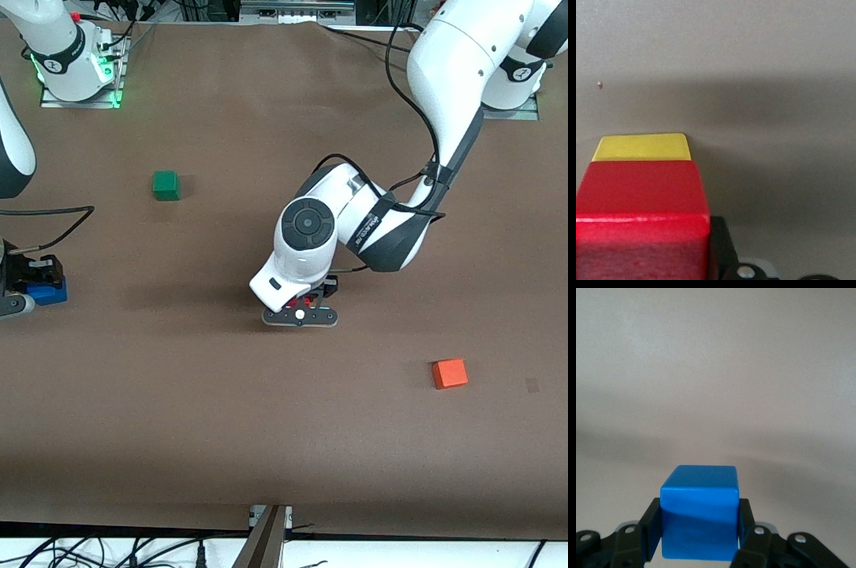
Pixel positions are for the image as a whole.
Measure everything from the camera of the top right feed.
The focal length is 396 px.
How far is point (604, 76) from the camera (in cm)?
22.9
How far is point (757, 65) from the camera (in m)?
0.231
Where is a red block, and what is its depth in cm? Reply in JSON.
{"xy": [637, 218], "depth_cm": 13.7}
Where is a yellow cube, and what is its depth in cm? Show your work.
Location: (640, 147)
Endpoints: (596, 148), (688, 146)
Size in pixels = sqrt((688 - 596)**2 + (148 - 146)**2) = 92 px
True size ~ 4.8 cm
Distance from the camera = focal length * true size / size in pixels = 396 * 4.8 / 92 = 20.7 cm
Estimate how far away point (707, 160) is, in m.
0.237
